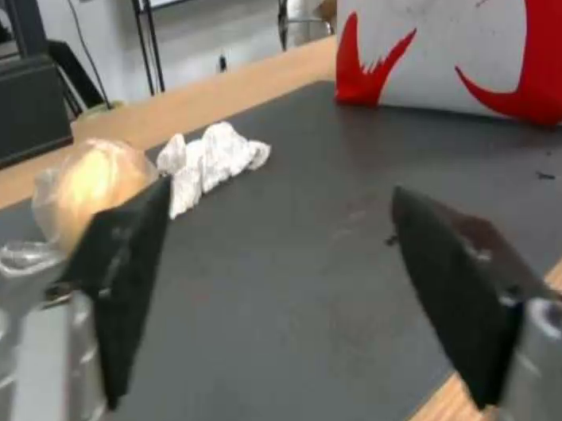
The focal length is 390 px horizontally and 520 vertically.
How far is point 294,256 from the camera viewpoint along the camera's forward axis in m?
0.263

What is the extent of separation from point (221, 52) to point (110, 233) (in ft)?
11.112

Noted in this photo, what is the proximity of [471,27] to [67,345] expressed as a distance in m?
0.373

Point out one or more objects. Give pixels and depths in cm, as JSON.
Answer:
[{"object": "dark mat", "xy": [315, 240], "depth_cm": 27.5}]

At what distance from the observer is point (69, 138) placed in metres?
0.528

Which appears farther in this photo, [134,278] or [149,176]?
[149,176]

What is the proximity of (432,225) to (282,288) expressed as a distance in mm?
133

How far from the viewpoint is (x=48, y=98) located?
50.1 cm

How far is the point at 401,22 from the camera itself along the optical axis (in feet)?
1.289

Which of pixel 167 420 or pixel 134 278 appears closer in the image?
pixel 134 278

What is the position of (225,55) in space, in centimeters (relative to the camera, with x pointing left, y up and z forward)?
(48.6, 101.0, 331.8)

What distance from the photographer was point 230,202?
0.331 metres

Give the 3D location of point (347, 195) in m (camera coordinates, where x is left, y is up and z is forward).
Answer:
(-0.053, 0.009, 0.318)

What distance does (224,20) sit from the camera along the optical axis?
3.241 meters

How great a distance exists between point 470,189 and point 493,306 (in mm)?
225

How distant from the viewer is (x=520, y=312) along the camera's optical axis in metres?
0.091

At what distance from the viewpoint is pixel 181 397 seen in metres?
0.185

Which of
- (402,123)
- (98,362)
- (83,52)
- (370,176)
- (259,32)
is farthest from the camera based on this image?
(259,32)
